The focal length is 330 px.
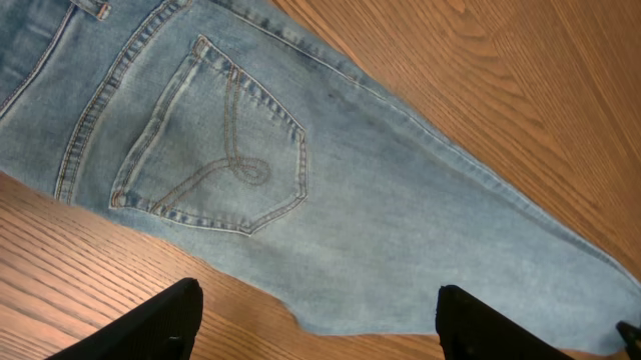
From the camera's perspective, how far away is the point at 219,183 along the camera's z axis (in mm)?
299

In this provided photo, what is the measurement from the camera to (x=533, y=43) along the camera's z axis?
37.1 centimetres

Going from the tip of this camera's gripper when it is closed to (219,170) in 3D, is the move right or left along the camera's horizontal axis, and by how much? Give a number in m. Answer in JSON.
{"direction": "left", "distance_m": 0.091}

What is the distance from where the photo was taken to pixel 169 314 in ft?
0.251

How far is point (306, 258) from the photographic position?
34.4 cm

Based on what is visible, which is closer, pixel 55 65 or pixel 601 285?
pixel 55 65

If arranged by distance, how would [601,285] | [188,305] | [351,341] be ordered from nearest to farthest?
[188,305]
[351,341]
[601,285]

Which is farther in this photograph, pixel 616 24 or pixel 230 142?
pixel 616 24

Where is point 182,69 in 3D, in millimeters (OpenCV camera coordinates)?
(-115, -92, 268)

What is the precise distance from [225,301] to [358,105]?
9.34 inches

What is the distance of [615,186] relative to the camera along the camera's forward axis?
18.73 inches

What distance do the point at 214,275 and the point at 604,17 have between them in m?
0.543

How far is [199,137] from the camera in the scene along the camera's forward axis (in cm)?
28.4

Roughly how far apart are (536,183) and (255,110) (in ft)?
1.219

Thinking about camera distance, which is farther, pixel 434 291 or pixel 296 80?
pixel 434 291

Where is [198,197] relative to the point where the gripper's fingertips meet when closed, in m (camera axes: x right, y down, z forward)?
(-0.111, -0.019, 0.200)

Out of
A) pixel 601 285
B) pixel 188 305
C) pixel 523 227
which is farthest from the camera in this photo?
pixel 601 285

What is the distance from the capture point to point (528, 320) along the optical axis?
1.592 feet

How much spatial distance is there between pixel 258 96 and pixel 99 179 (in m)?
0.150

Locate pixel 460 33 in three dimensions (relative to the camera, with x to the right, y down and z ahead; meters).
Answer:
(0.146, -0.155, 0.339)

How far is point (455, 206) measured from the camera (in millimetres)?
390

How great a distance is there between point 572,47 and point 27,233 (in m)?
0.594

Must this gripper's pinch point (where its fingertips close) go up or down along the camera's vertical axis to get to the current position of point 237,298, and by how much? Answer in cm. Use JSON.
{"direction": "down", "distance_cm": 8.6}

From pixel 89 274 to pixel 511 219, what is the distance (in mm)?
475

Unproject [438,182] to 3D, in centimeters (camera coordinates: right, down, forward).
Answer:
(13.4, 0.2, 37.4)

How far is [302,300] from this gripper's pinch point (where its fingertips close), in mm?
278

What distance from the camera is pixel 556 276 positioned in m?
0.482
